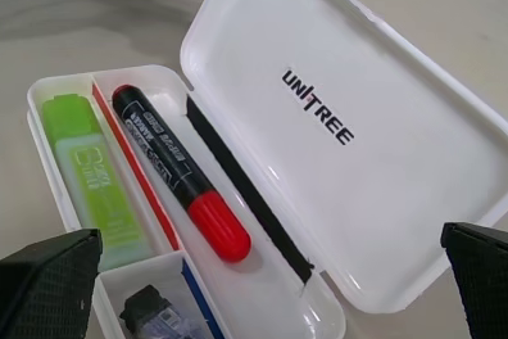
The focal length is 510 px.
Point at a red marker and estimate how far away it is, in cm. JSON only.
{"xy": [168, 156], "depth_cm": 24.9}
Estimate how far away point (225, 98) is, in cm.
27.9
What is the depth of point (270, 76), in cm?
25.7
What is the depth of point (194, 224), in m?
0.24
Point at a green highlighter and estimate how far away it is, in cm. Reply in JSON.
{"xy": [100, 199], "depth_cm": 22.6}
